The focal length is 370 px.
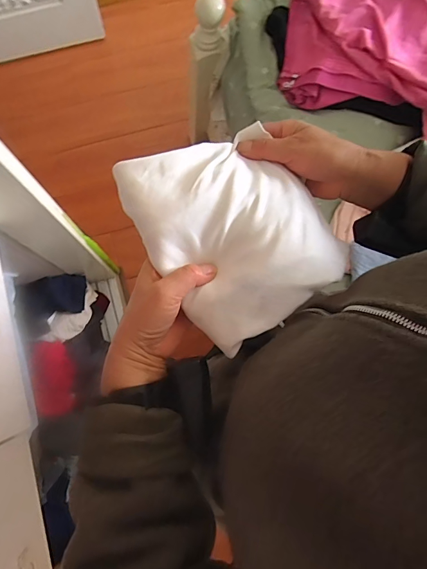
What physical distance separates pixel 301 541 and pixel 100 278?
1.020m

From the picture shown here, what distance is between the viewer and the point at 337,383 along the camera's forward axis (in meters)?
0.232

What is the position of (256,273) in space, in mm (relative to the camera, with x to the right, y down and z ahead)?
(35, -10, 316)

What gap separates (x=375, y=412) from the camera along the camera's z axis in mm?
208

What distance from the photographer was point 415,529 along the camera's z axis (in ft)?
0.538

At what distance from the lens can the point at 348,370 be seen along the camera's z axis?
233 mm

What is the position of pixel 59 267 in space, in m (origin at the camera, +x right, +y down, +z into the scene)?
(-0.392, -0.045, 0.902)

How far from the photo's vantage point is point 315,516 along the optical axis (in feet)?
0.610

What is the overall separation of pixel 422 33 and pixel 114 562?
1044 millimetres

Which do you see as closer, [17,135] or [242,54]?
[242,54]

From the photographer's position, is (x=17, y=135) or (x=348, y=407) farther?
(x=17, y=135)

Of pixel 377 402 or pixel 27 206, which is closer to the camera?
pixel 377 402

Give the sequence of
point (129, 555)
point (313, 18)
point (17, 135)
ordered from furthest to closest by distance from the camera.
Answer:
point (17, 135), point (313, 18), point (129, 555)

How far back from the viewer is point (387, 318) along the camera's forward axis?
0.242 metres

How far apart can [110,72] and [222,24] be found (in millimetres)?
716

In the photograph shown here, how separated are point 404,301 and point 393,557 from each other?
140 millimetres

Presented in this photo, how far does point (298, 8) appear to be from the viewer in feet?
2.635

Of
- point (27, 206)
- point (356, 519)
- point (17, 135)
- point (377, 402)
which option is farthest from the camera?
point (17, 135)

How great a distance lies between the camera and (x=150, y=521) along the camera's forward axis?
0.255 metres

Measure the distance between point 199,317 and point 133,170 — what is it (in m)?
0.144

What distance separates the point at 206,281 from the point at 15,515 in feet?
1.394

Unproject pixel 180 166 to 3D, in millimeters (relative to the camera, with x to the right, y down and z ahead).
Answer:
(-31, -107, 329)

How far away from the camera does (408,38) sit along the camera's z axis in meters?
0.802
